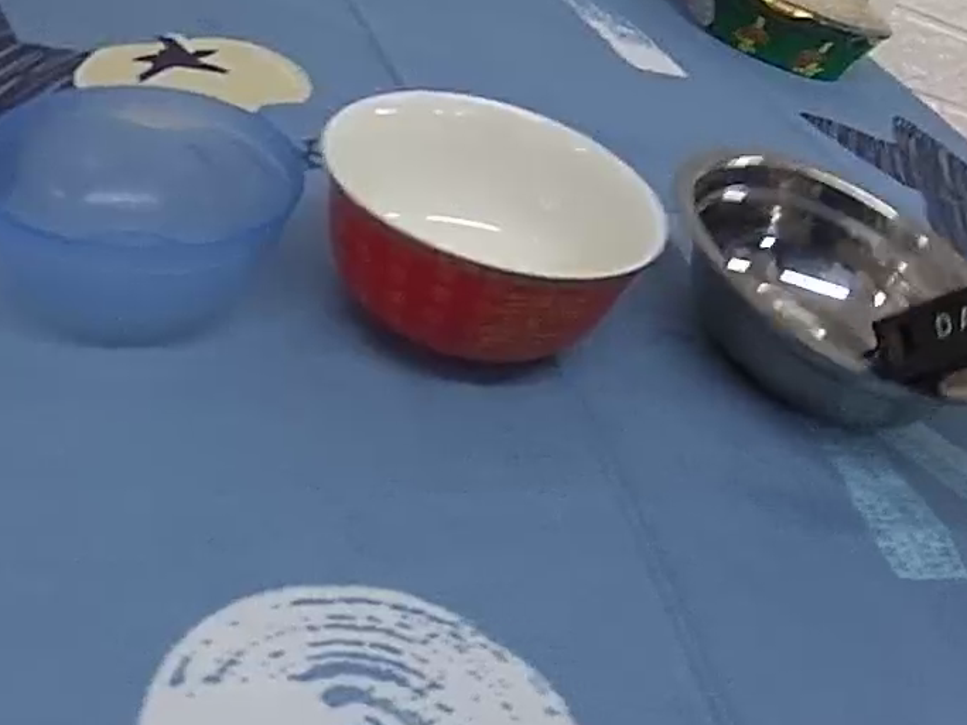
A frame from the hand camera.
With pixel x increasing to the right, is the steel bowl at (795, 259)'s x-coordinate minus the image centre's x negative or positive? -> positive
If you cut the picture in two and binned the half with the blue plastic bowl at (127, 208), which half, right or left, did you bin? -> left
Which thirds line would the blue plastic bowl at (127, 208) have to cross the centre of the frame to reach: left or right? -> right
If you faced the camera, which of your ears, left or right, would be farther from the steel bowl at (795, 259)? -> right
